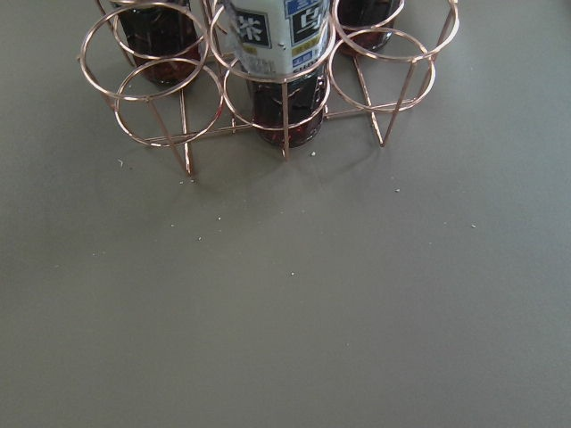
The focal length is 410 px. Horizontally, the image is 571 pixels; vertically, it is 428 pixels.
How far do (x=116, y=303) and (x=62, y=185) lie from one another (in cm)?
12.2

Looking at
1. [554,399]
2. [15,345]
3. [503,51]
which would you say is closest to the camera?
[554,399]

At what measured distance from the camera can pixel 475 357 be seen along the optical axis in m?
0.312

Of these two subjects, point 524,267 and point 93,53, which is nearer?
point 524,267

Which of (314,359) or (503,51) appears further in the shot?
(503,51)

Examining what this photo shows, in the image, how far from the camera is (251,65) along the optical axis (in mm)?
278

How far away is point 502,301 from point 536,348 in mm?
40

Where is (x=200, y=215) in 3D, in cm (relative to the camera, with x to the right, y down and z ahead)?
(-7.4, -0.1, 35.7)

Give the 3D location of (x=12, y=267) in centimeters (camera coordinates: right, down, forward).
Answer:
(-22.9, 4.3, 34.5)

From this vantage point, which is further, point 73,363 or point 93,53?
point 93,53

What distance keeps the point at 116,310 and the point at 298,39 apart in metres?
0.245

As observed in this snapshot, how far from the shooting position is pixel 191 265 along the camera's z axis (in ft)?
1.123

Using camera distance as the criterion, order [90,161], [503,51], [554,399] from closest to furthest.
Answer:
[554,399]
[90,161]
[503,51]

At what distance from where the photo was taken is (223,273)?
1.113 ft

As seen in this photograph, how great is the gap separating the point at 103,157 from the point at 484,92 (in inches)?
14.21

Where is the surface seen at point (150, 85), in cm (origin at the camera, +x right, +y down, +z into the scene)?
(-13.2, -12.8, 40.5)

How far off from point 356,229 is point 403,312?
7.6cm

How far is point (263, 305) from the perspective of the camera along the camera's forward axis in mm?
330

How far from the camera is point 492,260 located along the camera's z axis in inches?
13.26

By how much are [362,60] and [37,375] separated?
0.394 meters

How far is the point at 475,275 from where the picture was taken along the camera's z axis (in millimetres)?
333

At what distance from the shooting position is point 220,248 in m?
0.346

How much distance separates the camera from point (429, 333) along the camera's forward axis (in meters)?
0.319
